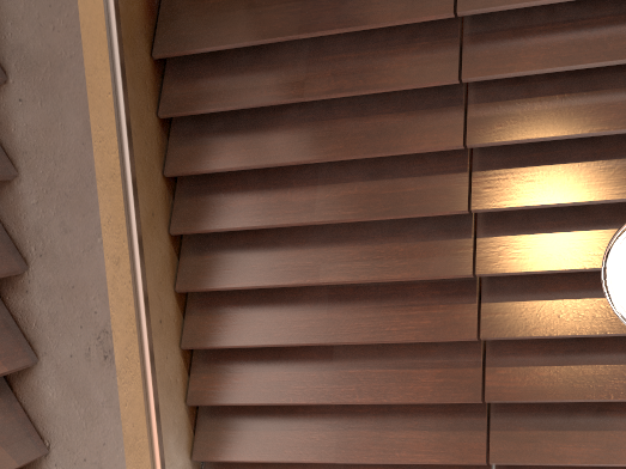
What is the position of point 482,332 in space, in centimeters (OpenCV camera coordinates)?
(50, 29, 315)

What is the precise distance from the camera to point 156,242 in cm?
337

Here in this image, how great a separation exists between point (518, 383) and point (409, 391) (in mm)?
329

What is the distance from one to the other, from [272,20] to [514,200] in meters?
0.93

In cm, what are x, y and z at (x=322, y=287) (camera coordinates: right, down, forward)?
(3, 17, 339)

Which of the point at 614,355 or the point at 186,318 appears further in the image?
the point at 186,318

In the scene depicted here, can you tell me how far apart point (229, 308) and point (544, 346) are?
1010mm

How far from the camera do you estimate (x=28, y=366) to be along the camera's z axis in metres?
2.11

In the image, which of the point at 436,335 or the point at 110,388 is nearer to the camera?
the point at 110,388

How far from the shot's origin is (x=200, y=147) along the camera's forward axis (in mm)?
3429

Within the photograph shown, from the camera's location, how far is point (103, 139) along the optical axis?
2.11m

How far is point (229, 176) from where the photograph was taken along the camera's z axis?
11.4ft

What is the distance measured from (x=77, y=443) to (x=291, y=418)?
1377 mm

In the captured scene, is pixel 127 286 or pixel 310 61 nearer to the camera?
pixel 127 286

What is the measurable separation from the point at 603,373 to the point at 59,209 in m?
1.72

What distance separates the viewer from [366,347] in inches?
132

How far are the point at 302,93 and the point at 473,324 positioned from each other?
2.86 feet

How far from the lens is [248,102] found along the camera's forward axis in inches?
131

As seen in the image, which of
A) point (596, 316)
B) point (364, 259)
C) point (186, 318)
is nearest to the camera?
point (596, 316)

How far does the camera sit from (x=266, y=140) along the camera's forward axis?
3.35 m

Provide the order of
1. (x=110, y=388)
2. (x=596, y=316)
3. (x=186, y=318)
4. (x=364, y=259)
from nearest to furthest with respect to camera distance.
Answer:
(x=110, y=388)
(x=596, y=316)
(x=364, y=259)
(x=186, y=318)

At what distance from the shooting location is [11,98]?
2114 mm

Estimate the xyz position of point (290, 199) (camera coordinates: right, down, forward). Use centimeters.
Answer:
(-7, -11, 335)
